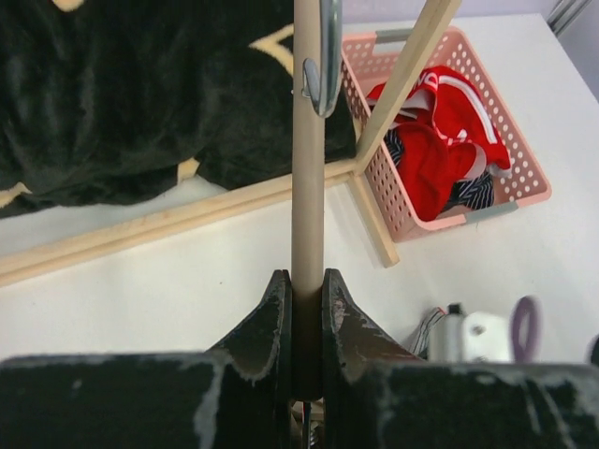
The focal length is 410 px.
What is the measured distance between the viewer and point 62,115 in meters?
0.371

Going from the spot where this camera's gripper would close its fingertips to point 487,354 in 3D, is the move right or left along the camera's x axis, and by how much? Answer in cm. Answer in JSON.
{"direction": "right", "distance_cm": 11.1}

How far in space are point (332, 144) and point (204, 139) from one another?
14.4cm

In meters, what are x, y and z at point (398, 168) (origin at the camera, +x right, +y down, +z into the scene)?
(0.127, -0.071, 0.513)

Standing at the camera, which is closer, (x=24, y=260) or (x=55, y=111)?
(x=55, y=111)

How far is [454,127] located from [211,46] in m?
0.318

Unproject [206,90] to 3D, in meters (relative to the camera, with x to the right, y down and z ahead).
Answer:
(-0.091, -0.132, 0.399)

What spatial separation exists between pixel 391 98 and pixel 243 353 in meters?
0.373

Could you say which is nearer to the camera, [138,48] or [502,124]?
[138,48]

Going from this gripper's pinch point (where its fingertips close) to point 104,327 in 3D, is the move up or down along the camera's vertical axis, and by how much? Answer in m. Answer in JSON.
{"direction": "down", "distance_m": 0.090}

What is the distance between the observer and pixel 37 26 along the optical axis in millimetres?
341

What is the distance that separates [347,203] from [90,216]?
0.314 m

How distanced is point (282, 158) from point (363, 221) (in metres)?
0.143

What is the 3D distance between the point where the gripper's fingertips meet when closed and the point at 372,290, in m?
0.366

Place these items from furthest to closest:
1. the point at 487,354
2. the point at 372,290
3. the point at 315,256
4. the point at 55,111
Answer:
the point at 372,290
the point at 55,111
the point at 487,354
the point at 315,256

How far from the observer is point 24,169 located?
1.282ft

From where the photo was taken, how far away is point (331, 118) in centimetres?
44.2

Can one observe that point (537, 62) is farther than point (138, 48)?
Yes

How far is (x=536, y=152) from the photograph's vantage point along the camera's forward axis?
0.639 meters

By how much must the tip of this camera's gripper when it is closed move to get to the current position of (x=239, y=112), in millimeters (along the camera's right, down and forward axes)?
(-65, -133, 267)

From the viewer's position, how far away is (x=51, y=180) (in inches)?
16.03

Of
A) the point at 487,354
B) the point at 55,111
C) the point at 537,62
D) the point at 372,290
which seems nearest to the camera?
the point at 487,354

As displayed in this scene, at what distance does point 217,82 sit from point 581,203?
1.890 feet

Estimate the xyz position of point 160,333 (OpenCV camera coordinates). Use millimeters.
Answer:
(-149, 117, 439)

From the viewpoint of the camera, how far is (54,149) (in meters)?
0.381

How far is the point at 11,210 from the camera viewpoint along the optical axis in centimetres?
44.5

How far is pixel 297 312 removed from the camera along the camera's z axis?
100mm
